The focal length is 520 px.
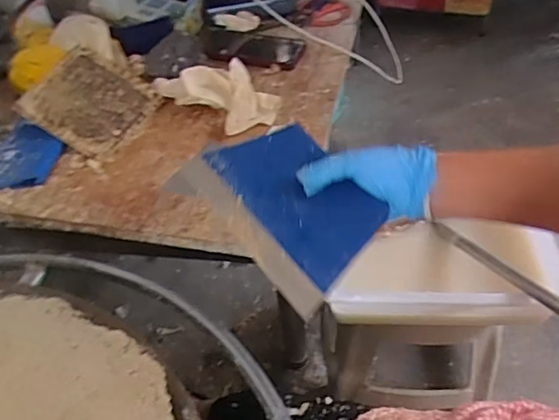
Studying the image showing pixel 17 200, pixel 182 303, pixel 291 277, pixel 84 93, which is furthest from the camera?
pixel 84 93

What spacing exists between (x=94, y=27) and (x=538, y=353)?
103.8 centimetres

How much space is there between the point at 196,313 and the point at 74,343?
0.407 feet

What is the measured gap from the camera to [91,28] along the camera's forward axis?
0.81 meters

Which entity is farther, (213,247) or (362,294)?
(362,294)

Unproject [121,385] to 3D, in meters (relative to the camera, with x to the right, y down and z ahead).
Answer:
(-0.141, 0.156, 0.469)

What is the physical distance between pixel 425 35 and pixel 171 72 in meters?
1.51

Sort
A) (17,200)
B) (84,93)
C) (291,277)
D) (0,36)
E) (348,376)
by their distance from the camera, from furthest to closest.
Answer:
(0,36), (348,376), (84,93), (17,200), (291,277)

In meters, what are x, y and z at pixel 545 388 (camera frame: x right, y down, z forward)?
(0.520, 0.348, 1.022)

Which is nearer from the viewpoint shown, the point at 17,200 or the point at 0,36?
the point at 17,200

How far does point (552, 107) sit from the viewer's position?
5.091 feet

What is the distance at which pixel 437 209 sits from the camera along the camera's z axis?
1.551 ft

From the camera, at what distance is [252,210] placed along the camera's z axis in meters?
0.48

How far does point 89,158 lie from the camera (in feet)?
2.35

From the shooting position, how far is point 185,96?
76.5cm

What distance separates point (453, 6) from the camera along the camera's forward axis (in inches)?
77.01

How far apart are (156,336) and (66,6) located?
687 millimetres

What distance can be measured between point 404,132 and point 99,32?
1.01 meters

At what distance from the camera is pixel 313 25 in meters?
0.95

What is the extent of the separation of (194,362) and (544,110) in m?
1.24

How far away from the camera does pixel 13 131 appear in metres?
0.77

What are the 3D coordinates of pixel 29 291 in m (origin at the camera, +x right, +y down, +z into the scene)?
(-0.257, 0.083, 0.541)
